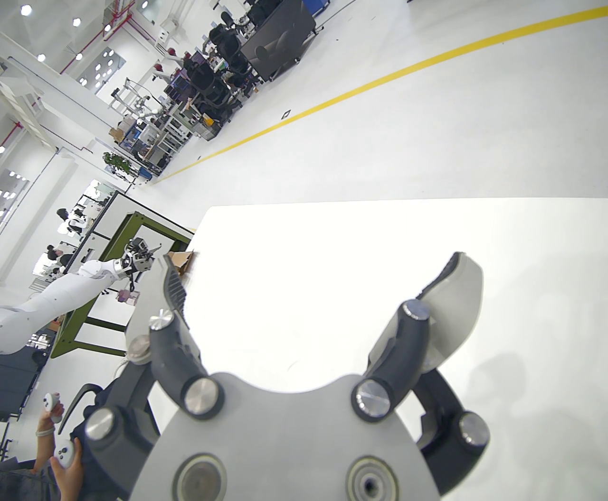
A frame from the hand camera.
Q1. Please estimate how far point column 187, row 39 lies from point column 325, row 167. Give it in cm.
A1. 632 centimetres

Q2. If I drew a straight line from point column 211, row 72 to point column 288, row 180, how long would it be, in cm?
A2. 291 centimetres

Q3. Range to point column 244, row 359, in cm?
A3. 42 centimetres

Q4. How far into the scene is point column 211, row 72, counting from the camera, in cm?
A4. 345 centimetres

Q5. Say which is more distant from the camera: point column 187, row 39 or point column 288, row 180.
A5. Point column 187, row 39

Q6. Tell me the distance from the viewpoint to point column 292, row 254. Give it in cm.
A6. 47 centimetres

